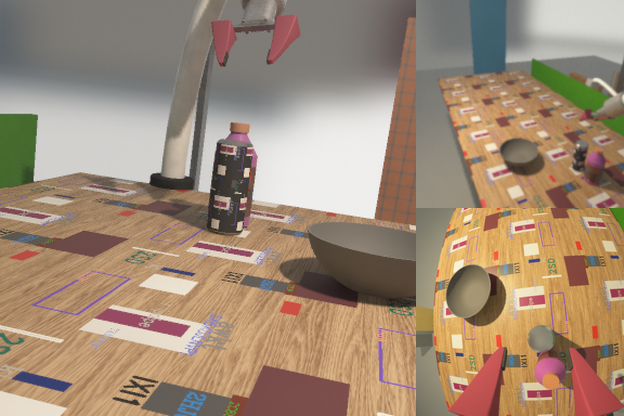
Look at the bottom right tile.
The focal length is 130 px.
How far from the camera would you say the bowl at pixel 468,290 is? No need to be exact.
43cm

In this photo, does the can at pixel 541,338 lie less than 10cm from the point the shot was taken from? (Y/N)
N

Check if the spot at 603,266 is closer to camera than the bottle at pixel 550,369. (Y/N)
N

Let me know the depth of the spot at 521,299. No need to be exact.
39cm

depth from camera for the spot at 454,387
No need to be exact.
41cm

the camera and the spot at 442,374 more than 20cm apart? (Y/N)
Y

